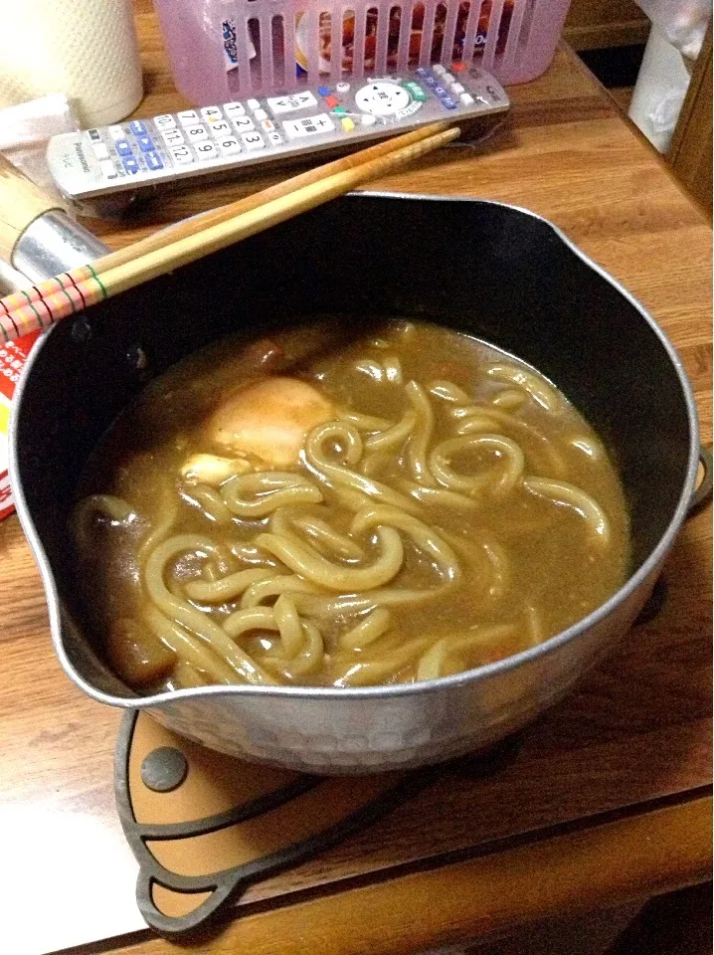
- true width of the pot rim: 16.5 centimetres
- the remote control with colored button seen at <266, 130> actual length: 19.3 centimetres
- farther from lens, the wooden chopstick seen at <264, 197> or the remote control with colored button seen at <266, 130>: The remote control with colored button
